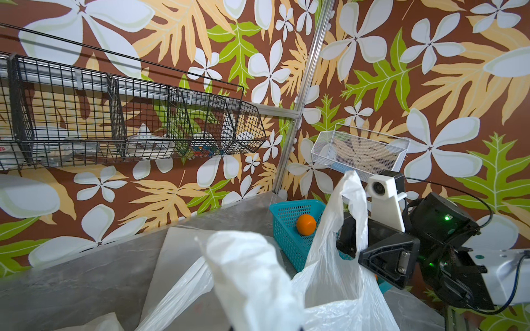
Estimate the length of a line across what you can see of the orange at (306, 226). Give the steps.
Real size ~ 7.4 cm
Opposite edges: (306, 214), (306, 235)
Size in pixels = 235 - 214 = 21 px
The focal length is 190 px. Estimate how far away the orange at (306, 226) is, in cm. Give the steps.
Distance from the camera = focal length * real size / size in pixels = 190 * 7.4 / 21 = 67.0 cm
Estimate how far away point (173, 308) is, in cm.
26.7
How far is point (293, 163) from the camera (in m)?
0.943
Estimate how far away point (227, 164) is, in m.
0.716
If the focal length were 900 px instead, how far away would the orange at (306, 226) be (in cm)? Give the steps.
Distance from the camera = focal length * real size / size in pixels = 900 * 7.4 / 21 = 317.1 cm
